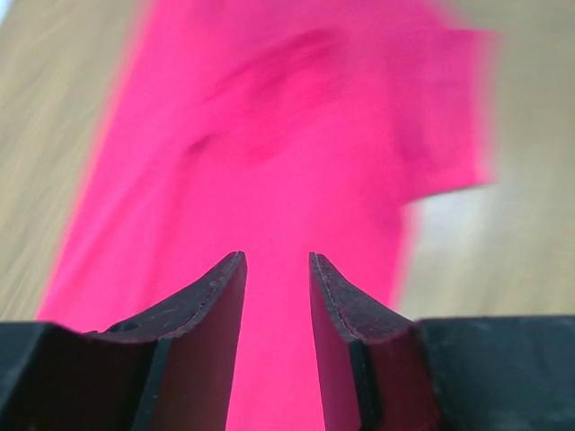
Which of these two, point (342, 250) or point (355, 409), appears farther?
point (342, 250)

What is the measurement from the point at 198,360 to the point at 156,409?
17 mm

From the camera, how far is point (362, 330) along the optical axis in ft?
0.225

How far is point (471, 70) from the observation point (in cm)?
34.9

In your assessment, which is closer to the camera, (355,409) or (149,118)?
(355,409)

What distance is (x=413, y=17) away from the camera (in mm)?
358

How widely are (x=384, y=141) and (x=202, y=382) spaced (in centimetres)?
30.7

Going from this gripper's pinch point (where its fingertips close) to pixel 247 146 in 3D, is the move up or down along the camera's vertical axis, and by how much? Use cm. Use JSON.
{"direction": "up", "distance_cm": 8.9}

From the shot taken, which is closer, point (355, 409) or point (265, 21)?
point (355, 409)

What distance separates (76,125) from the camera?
1.196 ft

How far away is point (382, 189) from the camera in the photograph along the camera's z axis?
1.111 ft

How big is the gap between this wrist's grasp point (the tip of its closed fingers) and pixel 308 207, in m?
0.195

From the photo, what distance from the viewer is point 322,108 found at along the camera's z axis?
34.7 centimetres

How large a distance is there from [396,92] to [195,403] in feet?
1.121

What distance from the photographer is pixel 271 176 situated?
346 mm

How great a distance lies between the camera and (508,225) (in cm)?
33.0

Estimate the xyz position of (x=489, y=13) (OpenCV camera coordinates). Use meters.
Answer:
(0.204, -0.212, 0.356)

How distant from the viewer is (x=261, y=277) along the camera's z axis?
0.335 meters

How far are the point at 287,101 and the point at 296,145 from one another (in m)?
0.044

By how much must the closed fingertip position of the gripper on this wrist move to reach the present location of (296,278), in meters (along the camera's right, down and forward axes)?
(0.011, 0.039, 0.184)

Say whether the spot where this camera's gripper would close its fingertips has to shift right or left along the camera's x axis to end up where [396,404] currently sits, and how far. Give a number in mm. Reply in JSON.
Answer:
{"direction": "right", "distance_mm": 19}

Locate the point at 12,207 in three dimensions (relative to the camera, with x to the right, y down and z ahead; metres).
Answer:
(-0.285, -0.013, 0.357)

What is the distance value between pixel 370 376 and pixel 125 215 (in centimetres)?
34.2

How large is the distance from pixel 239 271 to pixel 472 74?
0.336m

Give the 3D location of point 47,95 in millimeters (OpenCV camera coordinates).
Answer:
(-259, -133, 370)
